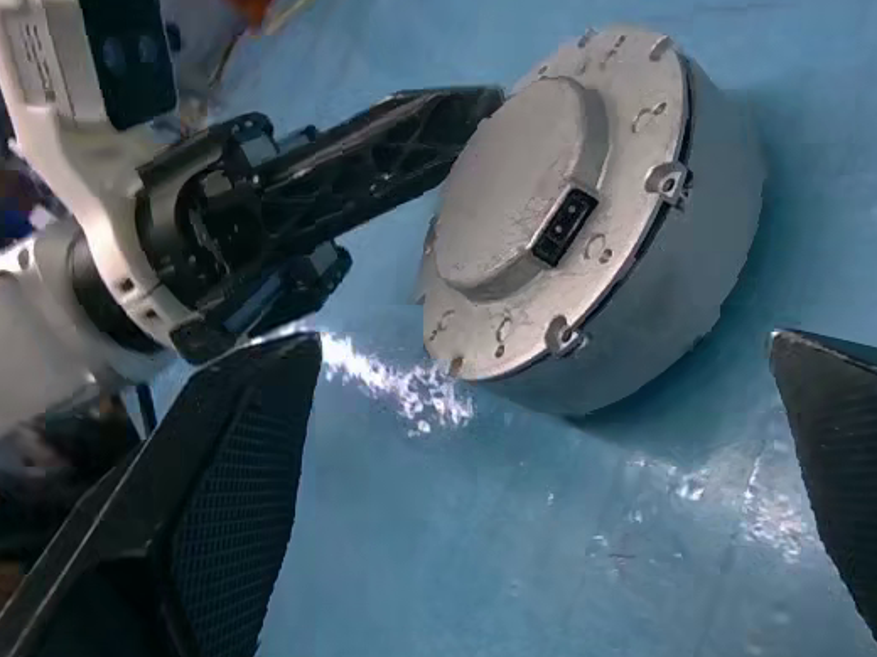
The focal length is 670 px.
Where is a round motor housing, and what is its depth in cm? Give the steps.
Location: (591, 235)
Edges: (508, 396), (680, 52)
Apparent span = sqrt((680 - 508)^2 + (396 - 52)^2) = 385 px
Actual span ≈ 9.3 cm
Depth = focal length * actual span / apparent span = 670 * 9.3 / 385 = 16.2 cm
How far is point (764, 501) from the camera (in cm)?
14.8
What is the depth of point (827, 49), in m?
0.186
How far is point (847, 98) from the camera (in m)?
0.175
